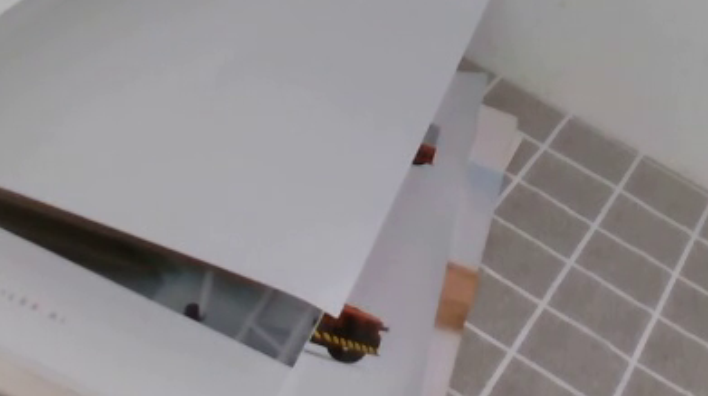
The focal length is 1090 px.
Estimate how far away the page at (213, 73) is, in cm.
48.5
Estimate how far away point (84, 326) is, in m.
0.366
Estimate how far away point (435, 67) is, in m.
0.517
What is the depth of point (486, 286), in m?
0.458
